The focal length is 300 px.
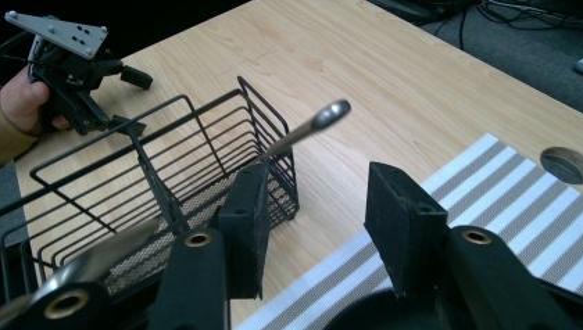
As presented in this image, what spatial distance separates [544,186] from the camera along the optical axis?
31.0 centimetres

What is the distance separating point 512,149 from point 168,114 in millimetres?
433

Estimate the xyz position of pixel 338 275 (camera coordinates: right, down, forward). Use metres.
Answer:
(0.043, 0.102, 0.279)

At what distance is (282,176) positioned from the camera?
0.947 ft

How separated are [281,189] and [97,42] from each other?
26.7 cm

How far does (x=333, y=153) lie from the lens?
0.356 meters

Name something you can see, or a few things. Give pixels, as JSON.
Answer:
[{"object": "rack", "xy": [158, 179]}]

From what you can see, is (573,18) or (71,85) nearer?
(71,85)

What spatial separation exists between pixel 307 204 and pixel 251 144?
10.6 centimetres

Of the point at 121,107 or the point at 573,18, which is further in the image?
the point at 573,18

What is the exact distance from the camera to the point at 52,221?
0.339 m

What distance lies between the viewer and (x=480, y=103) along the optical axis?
380 millimetres

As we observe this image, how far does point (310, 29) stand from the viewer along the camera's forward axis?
50.2 cm

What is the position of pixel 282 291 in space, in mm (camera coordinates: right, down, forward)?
(-8, 116, 275)

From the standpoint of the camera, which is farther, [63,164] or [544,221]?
[63,164]

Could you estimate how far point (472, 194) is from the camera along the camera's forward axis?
311 mm

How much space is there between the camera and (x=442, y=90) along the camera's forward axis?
15.67 inches

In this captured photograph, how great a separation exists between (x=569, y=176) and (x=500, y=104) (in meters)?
0.111
